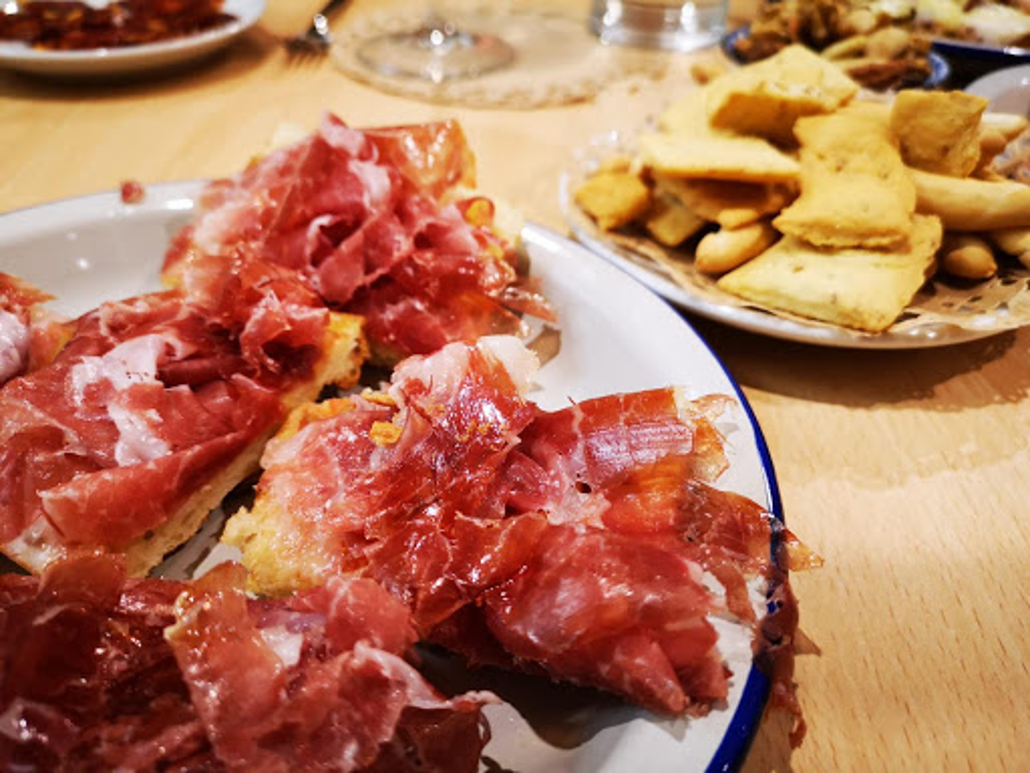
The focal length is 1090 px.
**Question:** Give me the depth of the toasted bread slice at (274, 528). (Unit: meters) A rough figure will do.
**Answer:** 0.28 m.

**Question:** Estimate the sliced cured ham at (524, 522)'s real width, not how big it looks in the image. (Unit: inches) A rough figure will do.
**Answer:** 3 in.

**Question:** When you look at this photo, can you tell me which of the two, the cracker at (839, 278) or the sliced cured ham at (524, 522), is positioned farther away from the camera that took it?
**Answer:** The cracker.

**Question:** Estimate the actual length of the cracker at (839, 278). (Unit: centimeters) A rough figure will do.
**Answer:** 7 cm.

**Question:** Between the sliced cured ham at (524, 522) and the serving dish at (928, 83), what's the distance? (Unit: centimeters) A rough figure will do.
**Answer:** 35 cm.

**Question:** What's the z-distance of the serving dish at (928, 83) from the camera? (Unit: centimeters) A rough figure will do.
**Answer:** 49 cm.

